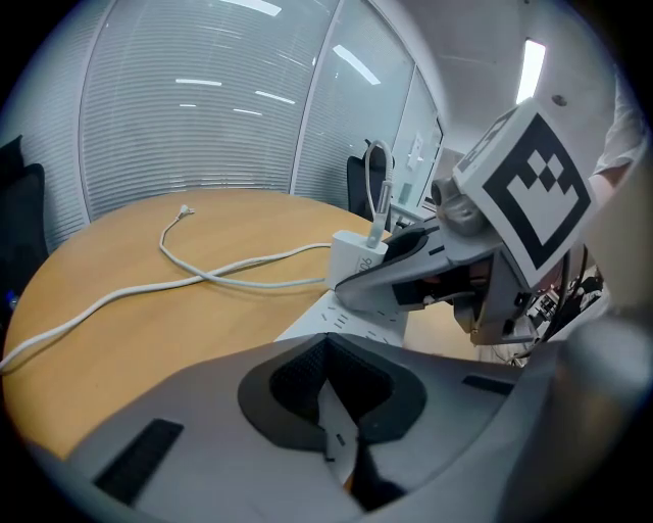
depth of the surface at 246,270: 7.6 in
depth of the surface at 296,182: 35.2 in
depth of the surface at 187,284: 5.5 in
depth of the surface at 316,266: 9.5 in
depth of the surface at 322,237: 13.4 in
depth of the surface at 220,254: 8.1 in
